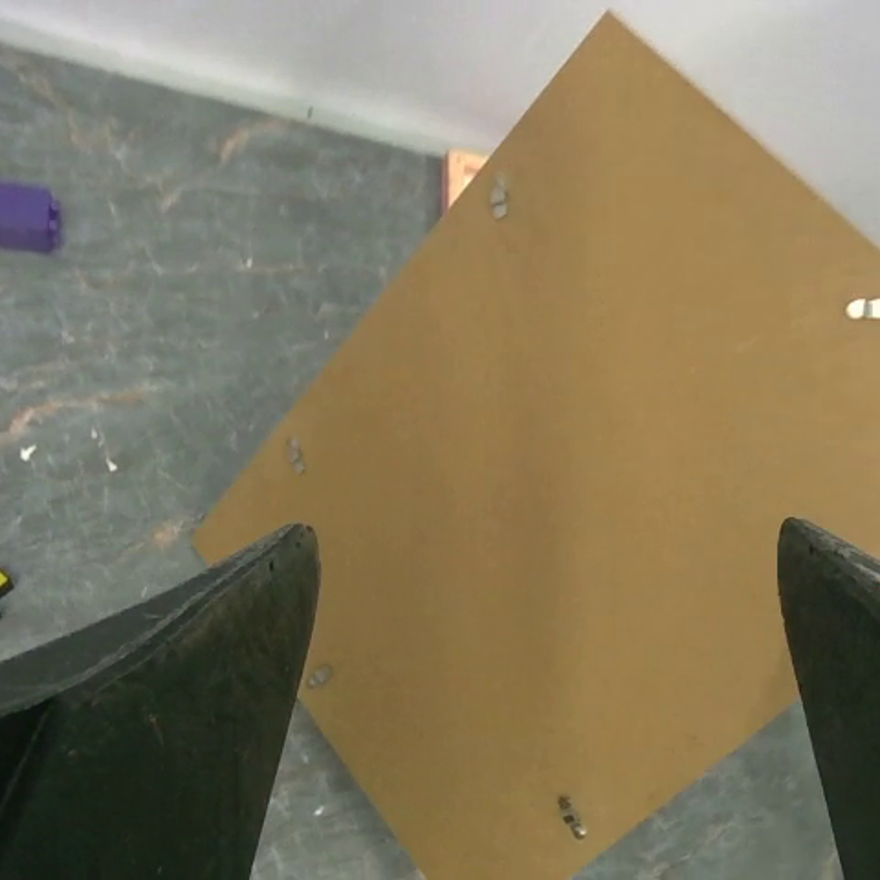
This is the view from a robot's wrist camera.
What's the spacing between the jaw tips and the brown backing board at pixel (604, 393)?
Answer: I estimate 23.8 cm.
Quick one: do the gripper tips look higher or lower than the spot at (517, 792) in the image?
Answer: The gripper tips are higher in the image.
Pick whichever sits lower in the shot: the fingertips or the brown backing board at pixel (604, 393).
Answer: In the shot, the fingertips appear lower than the brown backing board at pixel (604, 393).
